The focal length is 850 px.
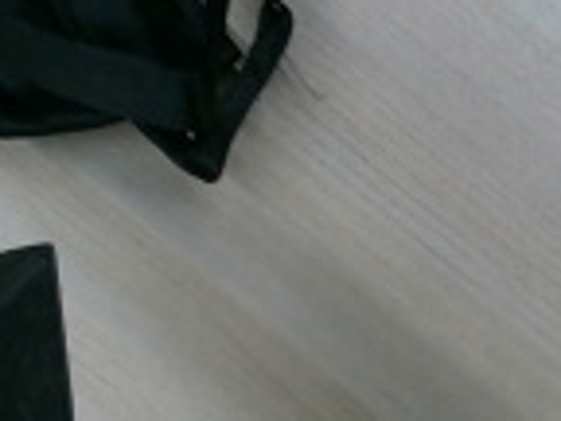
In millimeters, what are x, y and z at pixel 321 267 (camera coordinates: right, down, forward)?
(8, 11, 167)

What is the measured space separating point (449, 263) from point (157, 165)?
60 millimetres

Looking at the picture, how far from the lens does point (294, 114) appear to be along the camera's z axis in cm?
16.9

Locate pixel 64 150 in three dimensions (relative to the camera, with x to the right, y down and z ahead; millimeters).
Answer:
(-41, -12, 170)

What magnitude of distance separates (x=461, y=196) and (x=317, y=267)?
0.03m

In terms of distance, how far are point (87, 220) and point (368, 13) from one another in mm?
69

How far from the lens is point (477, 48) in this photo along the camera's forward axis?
169 mm

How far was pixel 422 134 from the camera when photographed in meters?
0.17

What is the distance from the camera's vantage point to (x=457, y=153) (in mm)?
167

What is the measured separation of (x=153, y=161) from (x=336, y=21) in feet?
0.15

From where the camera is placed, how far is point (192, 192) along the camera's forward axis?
0.17 m

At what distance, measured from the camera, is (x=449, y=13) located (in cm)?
17.0

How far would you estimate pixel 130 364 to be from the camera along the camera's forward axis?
166 millimetres

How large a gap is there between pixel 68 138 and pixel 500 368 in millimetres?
96

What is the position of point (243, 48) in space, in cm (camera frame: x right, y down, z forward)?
(-0.7, -3.1, 16.6)

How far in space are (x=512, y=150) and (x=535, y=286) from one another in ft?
0.09

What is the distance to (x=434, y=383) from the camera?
16.4 cm

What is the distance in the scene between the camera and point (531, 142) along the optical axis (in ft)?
0.55
